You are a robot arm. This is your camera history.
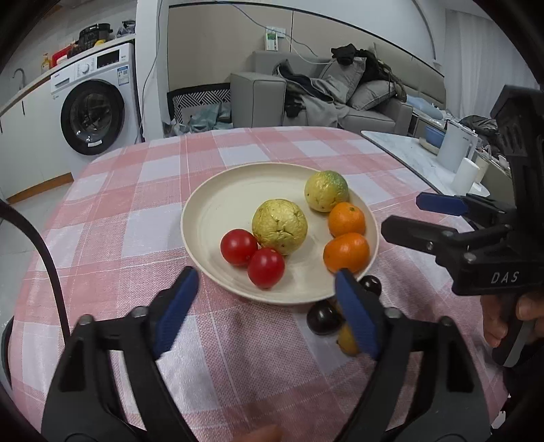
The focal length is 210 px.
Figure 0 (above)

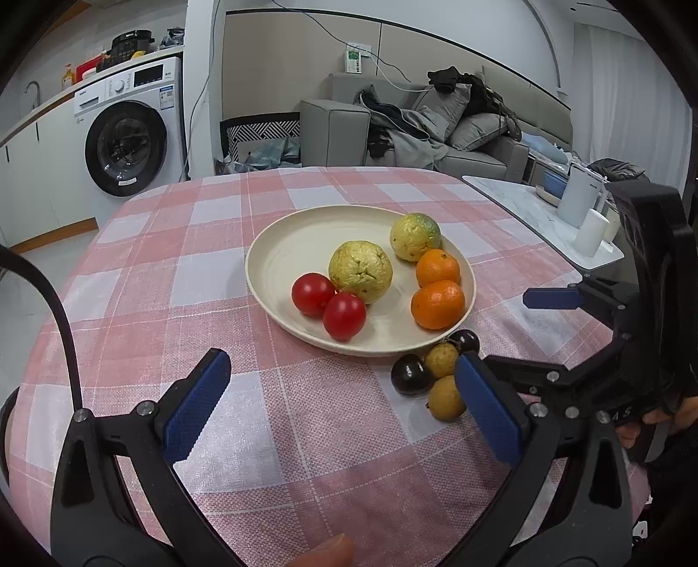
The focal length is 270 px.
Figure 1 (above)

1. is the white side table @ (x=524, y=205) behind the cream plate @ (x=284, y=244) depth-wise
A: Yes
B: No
A
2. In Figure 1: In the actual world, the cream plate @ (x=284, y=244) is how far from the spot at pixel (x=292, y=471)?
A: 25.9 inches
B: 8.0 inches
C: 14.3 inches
B
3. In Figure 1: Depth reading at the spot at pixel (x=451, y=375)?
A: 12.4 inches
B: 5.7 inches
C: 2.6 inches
B
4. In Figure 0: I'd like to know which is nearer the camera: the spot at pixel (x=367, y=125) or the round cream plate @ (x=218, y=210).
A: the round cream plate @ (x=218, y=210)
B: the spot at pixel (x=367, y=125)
A
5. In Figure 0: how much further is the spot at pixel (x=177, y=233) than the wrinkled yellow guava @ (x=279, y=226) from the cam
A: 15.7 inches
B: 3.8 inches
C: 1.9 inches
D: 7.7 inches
C
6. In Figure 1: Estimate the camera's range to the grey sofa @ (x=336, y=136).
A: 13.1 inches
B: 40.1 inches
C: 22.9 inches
B
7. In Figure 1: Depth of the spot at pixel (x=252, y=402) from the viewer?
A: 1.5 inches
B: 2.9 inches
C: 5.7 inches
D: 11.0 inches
C
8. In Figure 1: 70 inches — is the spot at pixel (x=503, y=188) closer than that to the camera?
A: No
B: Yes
B
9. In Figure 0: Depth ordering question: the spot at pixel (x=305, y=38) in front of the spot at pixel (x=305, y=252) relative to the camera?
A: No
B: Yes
A
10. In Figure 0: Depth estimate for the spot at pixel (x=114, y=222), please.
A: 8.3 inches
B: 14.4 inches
A
